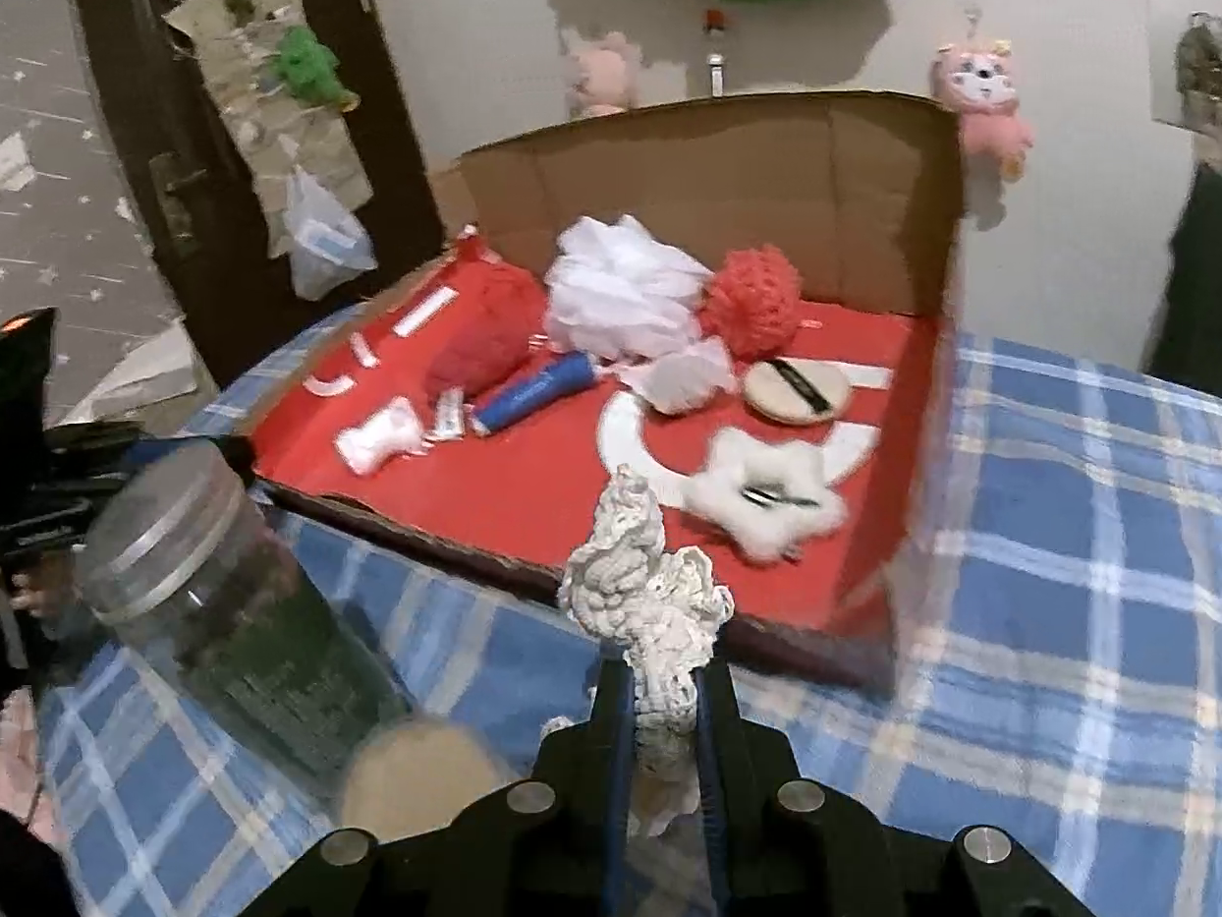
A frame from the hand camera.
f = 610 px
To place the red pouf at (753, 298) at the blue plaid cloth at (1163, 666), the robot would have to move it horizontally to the right in the image.
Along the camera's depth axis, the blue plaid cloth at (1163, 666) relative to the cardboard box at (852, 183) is closer.
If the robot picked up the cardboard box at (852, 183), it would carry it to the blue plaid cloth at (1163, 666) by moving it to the right in the frame.
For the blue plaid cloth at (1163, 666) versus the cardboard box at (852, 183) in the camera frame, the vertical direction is down.
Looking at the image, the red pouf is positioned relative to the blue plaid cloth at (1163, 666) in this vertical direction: up.
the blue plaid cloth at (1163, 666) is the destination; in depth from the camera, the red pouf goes closer
